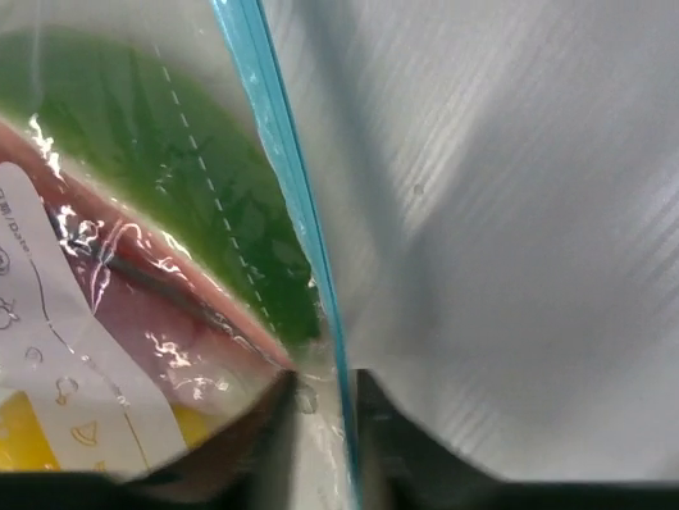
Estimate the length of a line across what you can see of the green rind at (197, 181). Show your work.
Real size ≈ 10.3 cm
Endpoints: (6, 35), (309, 267)
Size in the image = √((309 - 6)² + (267 - 35)²) = 382 px
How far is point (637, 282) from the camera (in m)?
0.113
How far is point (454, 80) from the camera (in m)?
0.110
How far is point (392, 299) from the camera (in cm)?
14.3
